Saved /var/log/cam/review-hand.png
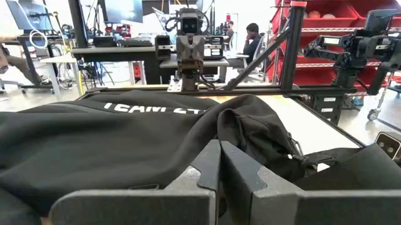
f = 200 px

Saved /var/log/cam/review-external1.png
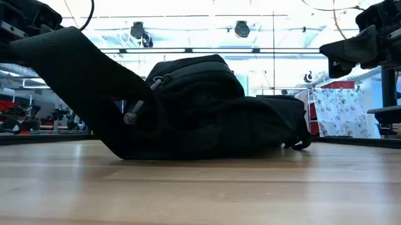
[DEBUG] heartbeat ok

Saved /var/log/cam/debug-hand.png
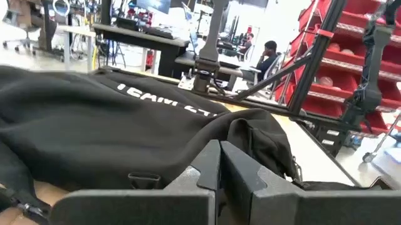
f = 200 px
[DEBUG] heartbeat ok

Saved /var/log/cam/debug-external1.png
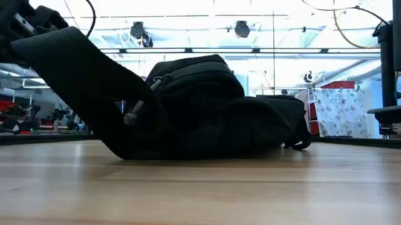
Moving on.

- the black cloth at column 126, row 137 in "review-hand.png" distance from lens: 303 mm.
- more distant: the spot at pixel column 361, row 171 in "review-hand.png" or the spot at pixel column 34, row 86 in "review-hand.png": The spot at pixel column 34, row 86 in "review-hand.png".
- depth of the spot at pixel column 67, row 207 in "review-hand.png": 34 mm.
